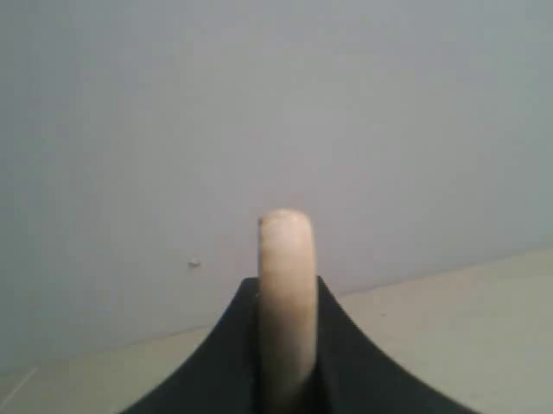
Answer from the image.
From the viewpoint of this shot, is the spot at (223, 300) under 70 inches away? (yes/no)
Yes.

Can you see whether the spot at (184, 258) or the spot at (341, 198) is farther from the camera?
The spot at (184, 258).

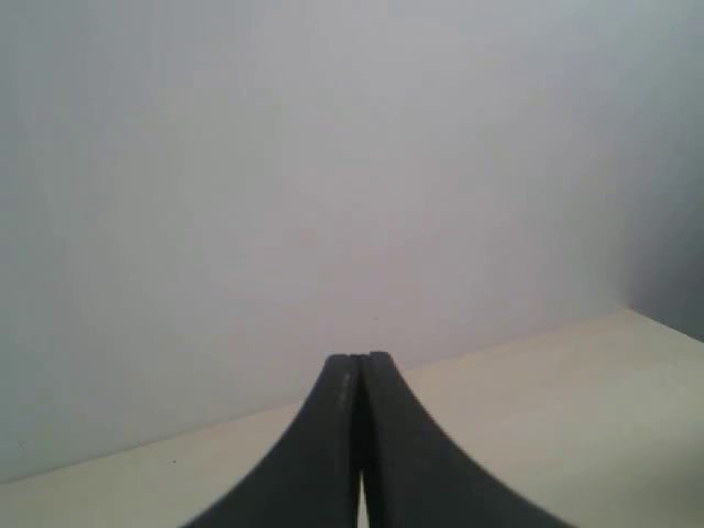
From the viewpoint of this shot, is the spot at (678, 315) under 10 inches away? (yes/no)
No.

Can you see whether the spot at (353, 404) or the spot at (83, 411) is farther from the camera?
The spot at (83, 411).

